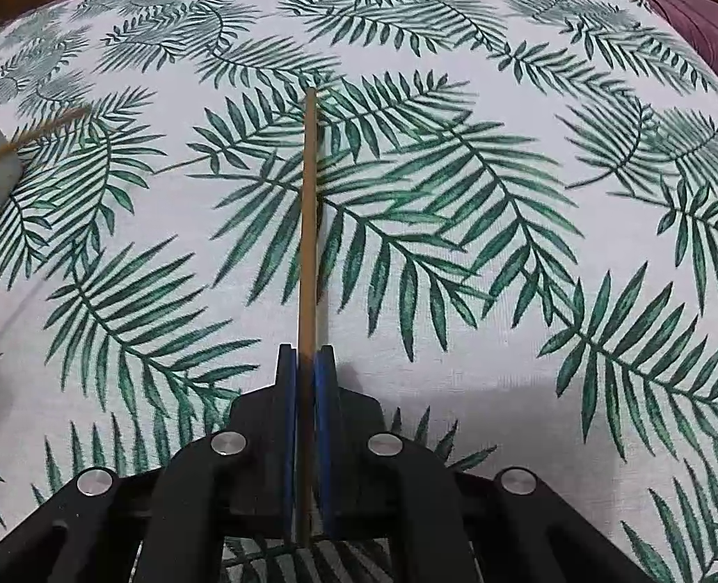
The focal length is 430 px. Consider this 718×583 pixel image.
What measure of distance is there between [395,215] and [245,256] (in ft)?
0.215

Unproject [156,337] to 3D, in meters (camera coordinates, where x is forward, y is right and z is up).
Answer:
(0.154, -0.078, -0.019)

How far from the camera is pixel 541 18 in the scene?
29.2 cm

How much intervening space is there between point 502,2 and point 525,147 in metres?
0.223

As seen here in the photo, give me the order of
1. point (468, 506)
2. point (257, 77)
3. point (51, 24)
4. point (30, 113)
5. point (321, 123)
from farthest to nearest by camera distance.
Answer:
1. point (51, 24)
2. point (30, 113)
3. point (257, 77)
4. point (321, 123)
5. point (468, 506)

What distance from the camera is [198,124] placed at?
0.746ft

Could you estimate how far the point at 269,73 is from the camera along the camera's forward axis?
25.2 centimetres

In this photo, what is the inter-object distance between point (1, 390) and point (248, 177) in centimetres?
16.0

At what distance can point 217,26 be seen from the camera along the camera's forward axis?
31.2 centimetres

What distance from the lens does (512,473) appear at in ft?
0.251

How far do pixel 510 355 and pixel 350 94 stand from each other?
0.172 meters

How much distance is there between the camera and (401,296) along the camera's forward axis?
159 millimetres

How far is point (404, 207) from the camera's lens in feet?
0.598

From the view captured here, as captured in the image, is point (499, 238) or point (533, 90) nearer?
point (499, 238)

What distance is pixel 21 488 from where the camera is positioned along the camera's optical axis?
0.384 ft

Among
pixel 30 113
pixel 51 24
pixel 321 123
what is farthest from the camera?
pixel 51 24

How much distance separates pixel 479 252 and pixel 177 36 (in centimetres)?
32.4

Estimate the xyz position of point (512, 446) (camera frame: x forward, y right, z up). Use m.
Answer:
(0.127, 0.051, -0.051)

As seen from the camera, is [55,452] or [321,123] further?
[321,123]

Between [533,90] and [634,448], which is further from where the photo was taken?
[533,90]

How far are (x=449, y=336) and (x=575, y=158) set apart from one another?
0.408ft

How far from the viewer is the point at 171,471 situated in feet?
0.228

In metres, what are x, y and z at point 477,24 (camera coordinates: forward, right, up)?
(0.281, 0.100, 0.206)
